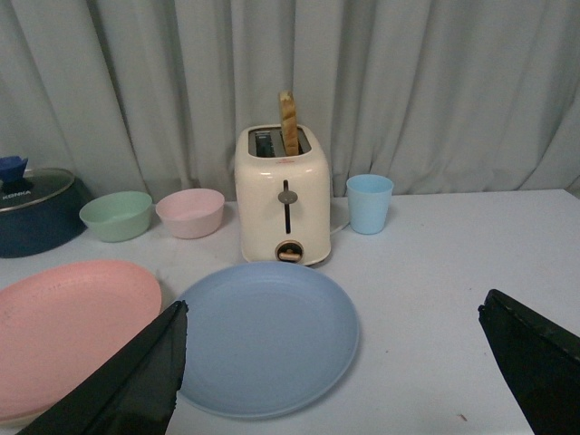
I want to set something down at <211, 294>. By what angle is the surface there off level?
around 30 degrees
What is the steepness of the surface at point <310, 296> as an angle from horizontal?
around 26 degrees
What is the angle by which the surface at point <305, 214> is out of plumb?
around 1 degree
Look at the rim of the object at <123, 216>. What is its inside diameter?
around 4.3 inches
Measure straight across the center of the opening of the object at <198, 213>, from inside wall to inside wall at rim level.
around 4.2 inches
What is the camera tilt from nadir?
around 60 degrees
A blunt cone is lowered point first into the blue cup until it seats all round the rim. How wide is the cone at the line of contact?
around 2.7 inches
